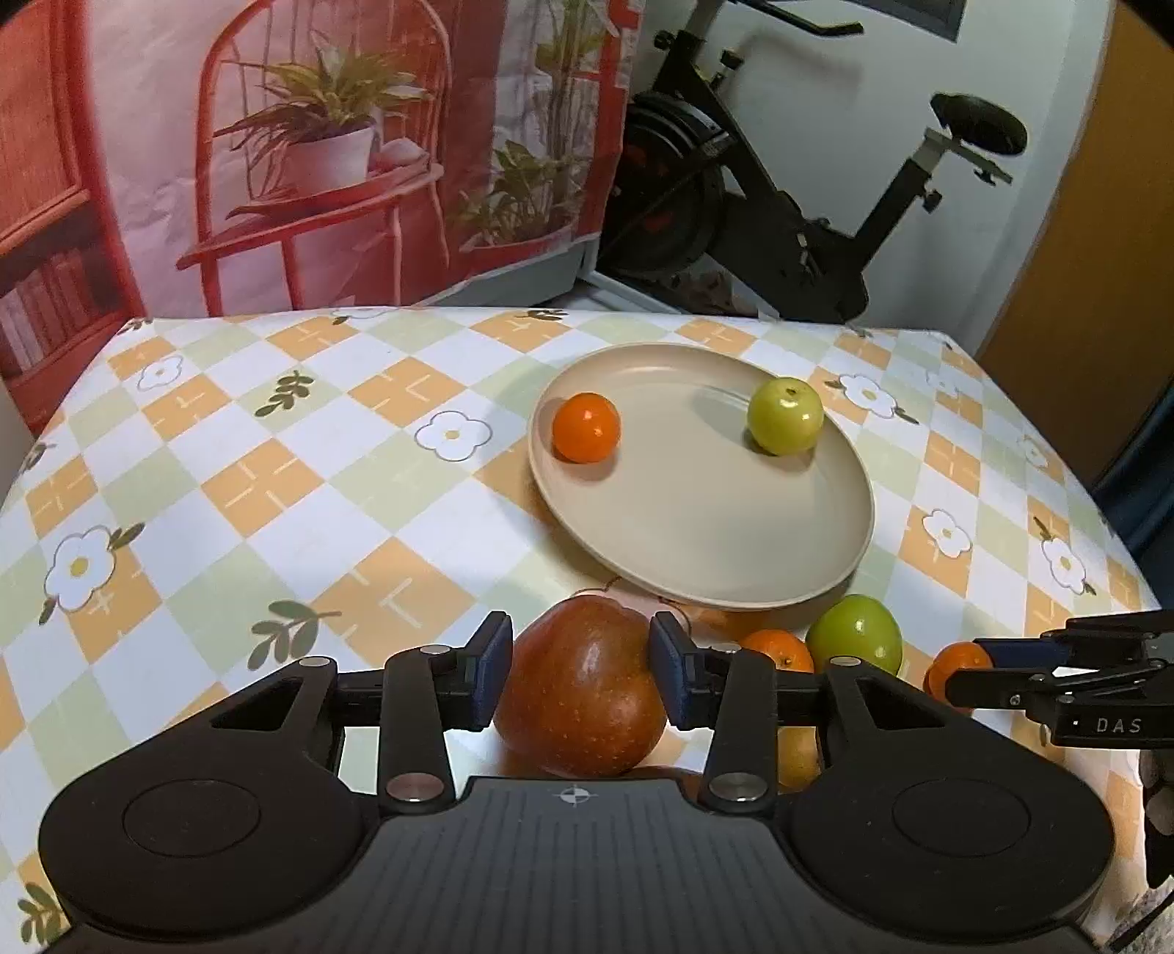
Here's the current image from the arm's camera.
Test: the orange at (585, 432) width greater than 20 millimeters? Yes
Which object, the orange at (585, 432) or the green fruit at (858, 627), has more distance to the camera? The orange
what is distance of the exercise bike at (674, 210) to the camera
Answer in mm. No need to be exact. 1190 millimeters
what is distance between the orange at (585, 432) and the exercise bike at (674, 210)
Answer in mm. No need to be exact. 1147 millimeters
